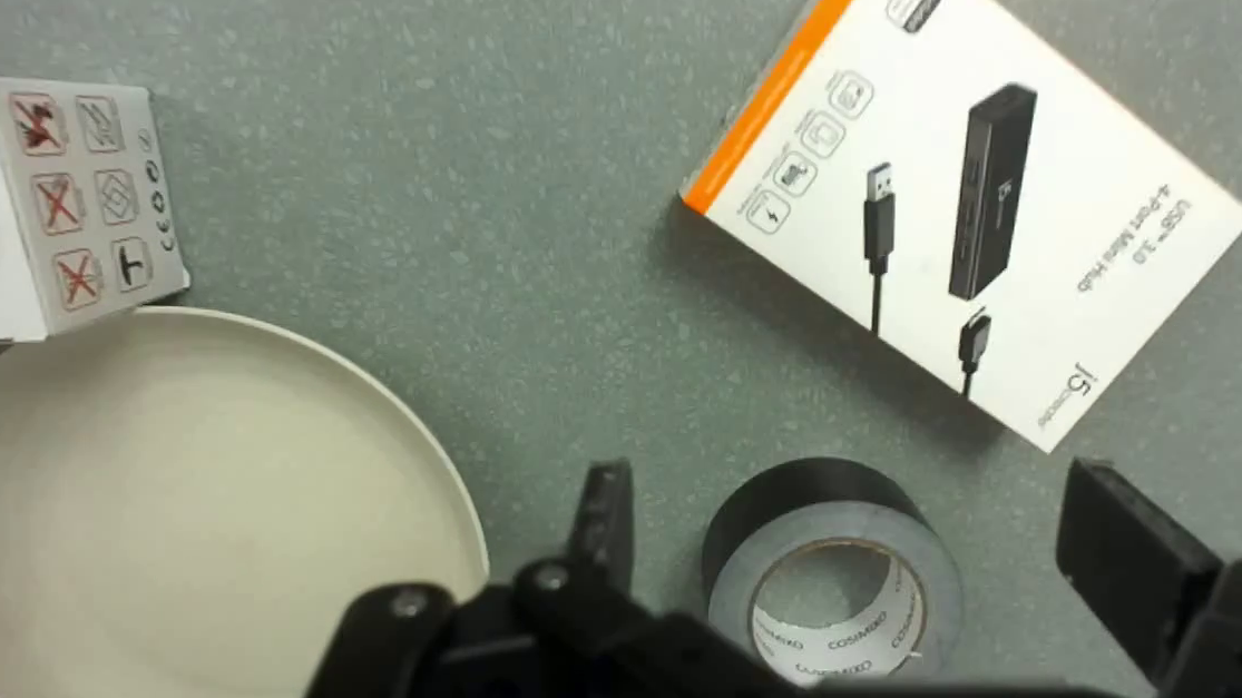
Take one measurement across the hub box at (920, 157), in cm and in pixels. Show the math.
True span ~ 19.3 cm
Edge pixels: (778, 59), (1161, 323)
Span in the image = sqrt((1161 - 778)**2 + (323 - 59)**2) = 465 px
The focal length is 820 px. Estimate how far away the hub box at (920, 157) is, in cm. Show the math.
Distance from the camera = focal length * true span / span in the image = 820 * 19.3 / 465 = 34.0 cm
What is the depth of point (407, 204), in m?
0.361
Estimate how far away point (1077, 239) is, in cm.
33.0
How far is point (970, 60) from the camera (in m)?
0.309
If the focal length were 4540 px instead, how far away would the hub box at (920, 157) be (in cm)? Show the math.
Distance from the camera = focal length * true span / span in the image = 4540 * 19.3 / 465 = 188.4 cm
